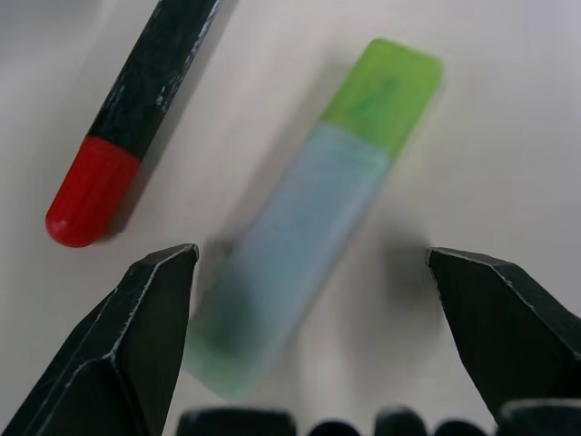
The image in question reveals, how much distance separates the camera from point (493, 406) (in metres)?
0.074

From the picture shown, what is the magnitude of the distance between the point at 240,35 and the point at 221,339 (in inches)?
3.83

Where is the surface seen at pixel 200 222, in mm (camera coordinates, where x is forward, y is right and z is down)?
(110, -26, 1)

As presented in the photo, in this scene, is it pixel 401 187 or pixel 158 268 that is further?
pixel 401 187

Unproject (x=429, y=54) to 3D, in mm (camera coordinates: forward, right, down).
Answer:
(113, 46, -52)

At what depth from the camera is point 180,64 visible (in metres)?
0.109

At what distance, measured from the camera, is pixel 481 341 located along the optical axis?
7.7cm

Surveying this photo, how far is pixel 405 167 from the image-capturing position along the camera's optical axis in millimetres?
107

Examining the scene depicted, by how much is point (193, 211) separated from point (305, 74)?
57mm

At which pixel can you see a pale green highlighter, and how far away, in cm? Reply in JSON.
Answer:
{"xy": [309, 219], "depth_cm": 9.4}

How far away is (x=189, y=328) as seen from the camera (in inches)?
3.62

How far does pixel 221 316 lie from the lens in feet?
0.299

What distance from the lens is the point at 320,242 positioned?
92 millimetres

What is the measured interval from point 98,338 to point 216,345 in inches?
1.41

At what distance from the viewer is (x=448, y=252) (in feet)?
0.291

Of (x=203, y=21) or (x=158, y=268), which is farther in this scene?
(x=203, y=21)

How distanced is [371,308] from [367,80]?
0.064 meters
